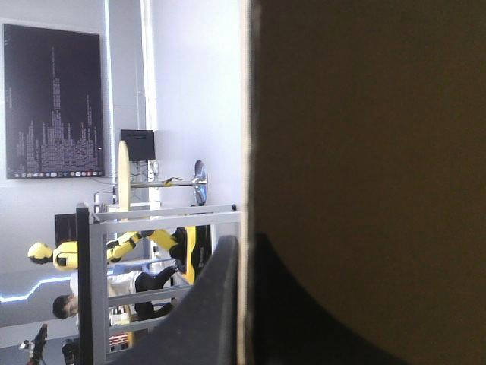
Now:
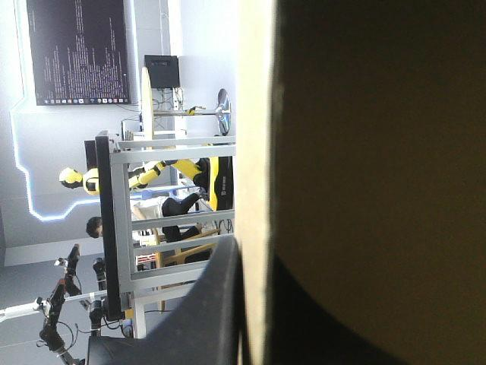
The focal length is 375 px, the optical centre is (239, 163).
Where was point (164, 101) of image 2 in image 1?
[139, 173]
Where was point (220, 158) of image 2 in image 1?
[197, 227]
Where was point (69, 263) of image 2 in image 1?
[36, 346]
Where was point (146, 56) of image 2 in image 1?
[122, 131]
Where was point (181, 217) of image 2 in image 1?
[155, 291]
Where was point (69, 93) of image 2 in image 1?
[41, 166]
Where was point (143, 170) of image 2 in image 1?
[117, 243]
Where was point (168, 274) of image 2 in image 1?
hidden
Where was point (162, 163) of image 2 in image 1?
[138, 234]
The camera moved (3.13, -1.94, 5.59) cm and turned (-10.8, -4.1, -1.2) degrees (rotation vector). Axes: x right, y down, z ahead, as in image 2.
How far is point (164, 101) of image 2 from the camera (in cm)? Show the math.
In image 1: (139, 173)
Lens distortion: small
Without the rotation = (139, 173) rotated by (10.8, 4.1, 1.2) degrees = (167, 100)
Shift in x = 167 - 164 = 3 px, too small to triangulate
Depth ≈ 557.0 cm
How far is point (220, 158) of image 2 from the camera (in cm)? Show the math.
In image 1: (197, 227)
Lens distortion: small
Without the rotation = (197, 227) rotated by (10.8, 4.1, 1.2) degrees = (224, 155)
Shift in x = 224 - 220 = 4 px, too small to triangulate
Depth ≈ 331.0 cm
